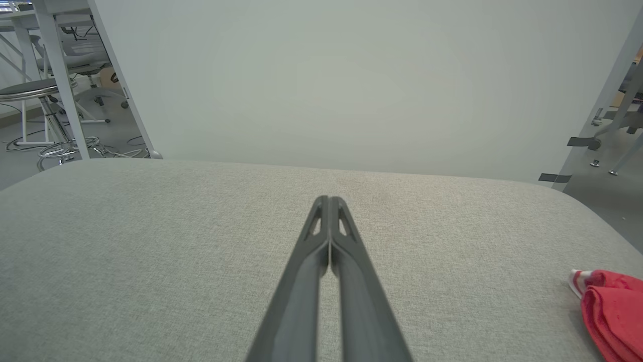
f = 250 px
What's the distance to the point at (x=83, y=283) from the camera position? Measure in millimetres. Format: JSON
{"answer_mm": 253}

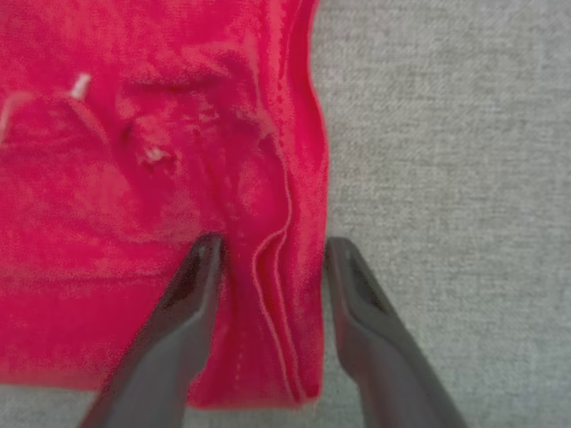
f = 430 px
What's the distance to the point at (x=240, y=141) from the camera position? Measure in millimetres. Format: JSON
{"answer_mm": 94}

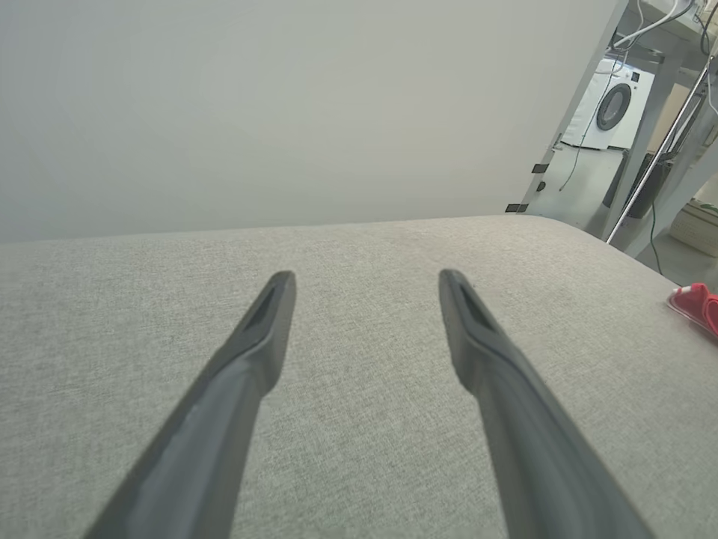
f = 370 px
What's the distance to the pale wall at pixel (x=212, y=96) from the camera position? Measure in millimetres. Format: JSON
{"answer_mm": 451}

